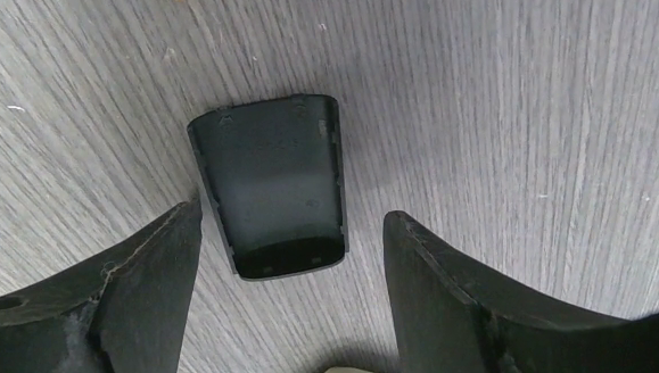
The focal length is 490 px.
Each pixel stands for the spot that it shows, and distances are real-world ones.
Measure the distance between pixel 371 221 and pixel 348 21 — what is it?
0.245ft

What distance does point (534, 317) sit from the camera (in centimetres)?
6.8

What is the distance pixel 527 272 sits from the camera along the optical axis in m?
0.22

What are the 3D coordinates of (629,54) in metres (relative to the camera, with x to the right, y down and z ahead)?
(0.090, -0.040, 0.150)

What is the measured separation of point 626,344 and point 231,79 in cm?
10.4

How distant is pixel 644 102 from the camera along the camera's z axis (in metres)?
0.17

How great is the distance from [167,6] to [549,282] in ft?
0.65

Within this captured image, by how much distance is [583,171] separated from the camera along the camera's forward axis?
0.18m

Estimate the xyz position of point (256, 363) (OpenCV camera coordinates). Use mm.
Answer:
(-32, 77, 218)

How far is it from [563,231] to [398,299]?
109 mm

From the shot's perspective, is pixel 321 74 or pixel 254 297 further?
pixel 254 297

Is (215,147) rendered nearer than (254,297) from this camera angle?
Yes

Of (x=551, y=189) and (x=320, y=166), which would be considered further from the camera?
(x=551, y=189)

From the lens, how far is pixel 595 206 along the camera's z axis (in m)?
0.20

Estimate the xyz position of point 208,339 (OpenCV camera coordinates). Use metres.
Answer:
(-0.049, 0.061, 0.198)

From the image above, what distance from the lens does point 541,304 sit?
0.08 m

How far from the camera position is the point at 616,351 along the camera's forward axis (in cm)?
4.8

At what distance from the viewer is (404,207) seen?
173 mm

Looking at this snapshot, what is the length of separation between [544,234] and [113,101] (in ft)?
0.55

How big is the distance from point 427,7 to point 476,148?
5.5 centimetres

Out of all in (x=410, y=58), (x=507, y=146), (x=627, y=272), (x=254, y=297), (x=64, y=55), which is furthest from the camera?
(x=627, y=272)

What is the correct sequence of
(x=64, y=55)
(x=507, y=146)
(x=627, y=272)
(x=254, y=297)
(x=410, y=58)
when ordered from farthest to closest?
(x=627, y=272), (x=254, y=297), (x=507, y=146), (x=410, y=58), (x=64, y=55)

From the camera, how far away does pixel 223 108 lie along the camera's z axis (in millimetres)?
129
